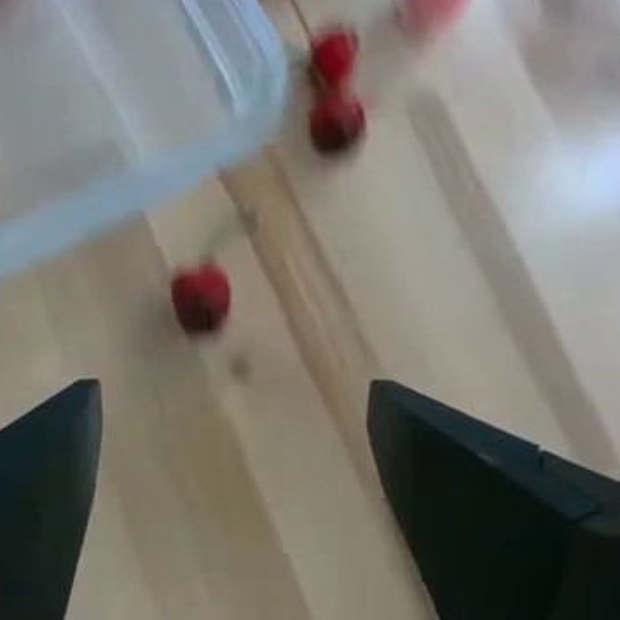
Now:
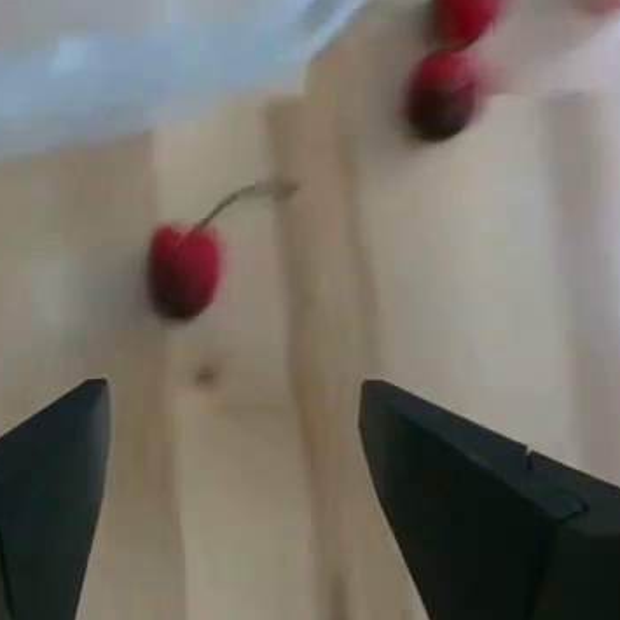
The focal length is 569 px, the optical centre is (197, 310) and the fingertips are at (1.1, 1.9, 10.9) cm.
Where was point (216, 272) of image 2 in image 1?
[228, 298]
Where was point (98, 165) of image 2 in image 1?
[111, 242]
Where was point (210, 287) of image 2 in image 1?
[225, 310]
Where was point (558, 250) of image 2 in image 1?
[450, 214]
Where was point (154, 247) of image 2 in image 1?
[174, 290]
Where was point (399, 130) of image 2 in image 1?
[312, 156]
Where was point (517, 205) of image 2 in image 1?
[411, 189]
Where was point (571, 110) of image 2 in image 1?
[425, 113]
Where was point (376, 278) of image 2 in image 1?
[335, 268]
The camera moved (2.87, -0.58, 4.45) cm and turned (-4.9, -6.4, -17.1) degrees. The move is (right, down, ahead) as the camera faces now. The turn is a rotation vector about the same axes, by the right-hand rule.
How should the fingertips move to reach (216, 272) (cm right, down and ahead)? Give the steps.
Match in image 1: (228, 298)
Lens distortion: small
With the camera's turn undone = (228, 298) rotated by (4.9, 6.4, 17.1) degrees = (301, 269)
Shift in x = 301 - 216 = 85 px
Pixels from centre = 301 - 197 = 104 px
Depth = (focal length × move right - pixels from centre × move ahead) / shift = (569 × 2.87 - 104 × 4.45) / 85 = (1633.03 - 462.8) / 85 = 1170.23 / 85 = 13.8 cm
Right of the camera = (x - centre x) × depth / focal length = (216 - 197) × 13.8 / 569 = 0.5 cm
Down from the camera = (y - centre y) × depth / focal length = (272 - 310) × 13.8 / 569 = -0.9 cm
Offset = (right, down, depth) - fingertips = (0.5, -0.9, 13.8) - (1.1, 1.9, 10.9) = (-0.6, -2.8, 2.9) cm
Between the fingers? no
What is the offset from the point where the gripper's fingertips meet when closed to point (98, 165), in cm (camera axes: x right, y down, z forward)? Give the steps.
Match in image 1: (111, 242)
Lens distortion: small
With the camera's turn undone = (111, 242) rotated by (4.9, 6.4, 17.1) degrees = (205, 180)
Shift in x = 205 - 98 = 107 px
Pixels from centre = 205 - 197 = 8 px
Depth = (focal length × move right - pixels from centre × move ahead) / shift = (569 × 2.87 - 8 × 4.45) / 107 = (1633.03 - 35.6) / 107 = 1597.43 / 107 = 14.9 cm
Right of the camera = (x - centre x) × depth / focal length = (98 - 197) × 14.9 / 569 = -2.6 cm
Down from the camera = (y - centre y) × depth / focal length = (165 - 310) × 14.9 / 569 = -3.8 cm
Offset = (right, down, depth) - fingertips = (-2.6, -3.8, 14.9) - (1.1, 1.9, 10.9) = (-3.7, -5.7, 4.0) cm
Between the fingers? no
